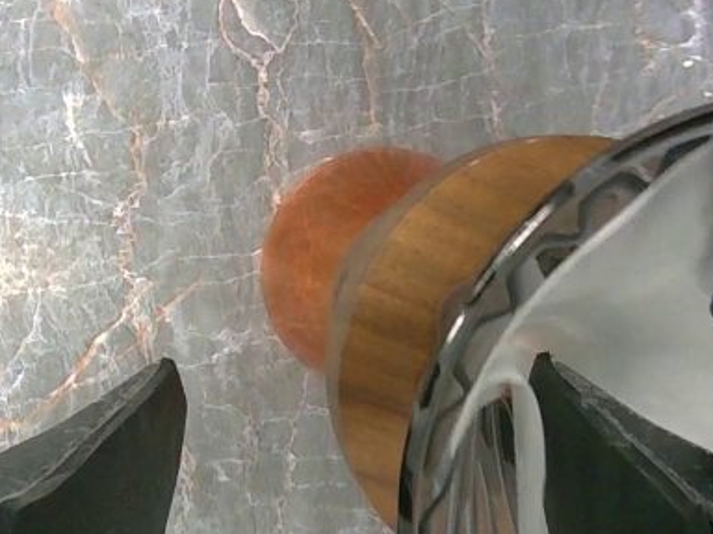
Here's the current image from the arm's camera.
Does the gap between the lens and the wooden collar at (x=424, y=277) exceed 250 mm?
no
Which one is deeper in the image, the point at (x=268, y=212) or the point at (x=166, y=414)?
the point at (x=268, y=212)
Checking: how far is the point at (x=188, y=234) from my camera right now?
286 mm
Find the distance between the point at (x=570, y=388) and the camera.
125 mm
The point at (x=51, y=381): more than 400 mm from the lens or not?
no
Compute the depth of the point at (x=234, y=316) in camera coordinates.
295 mm
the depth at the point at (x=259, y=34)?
281 mm
